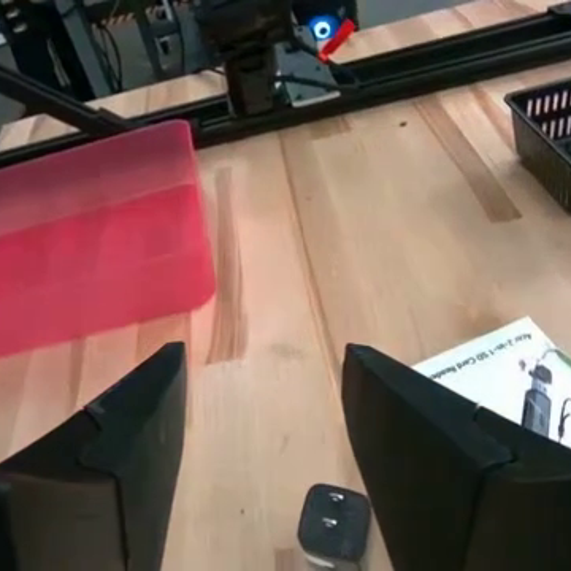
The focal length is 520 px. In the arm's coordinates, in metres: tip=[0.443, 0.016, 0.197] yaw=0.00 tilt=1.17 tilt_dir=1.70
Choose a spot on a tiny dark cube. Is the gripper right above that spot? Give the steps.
Tiny dark cube: pixel (330, 521)
Going straight down, the gripper lands: below the image
Offset right in the image ≈ -0.006 m
Offset up in the image ≈ 0.029 m
Image right, in the arm's axes = (cos(yaw), sin(yaw)) = (cos(0.00), sin(0.00)) = (1.000, 0.000)
Image up, in the arm's axes = (-sin(yaw), cos(yaw)) = (0.000, 1.000)
Move = offset right × image right + offset up × image up = -0.006 × (1.000, 0.000) + 0.029 × (0.000, 1.000) = (-0.006, 0.029) m
Target = tip + move = (0.443, 0.016) + (-0.006, 0.029) = (0.437, 0.045) m
Length of the move = √((-0.006)² + 0.029²) = 0.030 m
Lined up (within 0.02 m)? 0.030 ≥ 0.02, so no
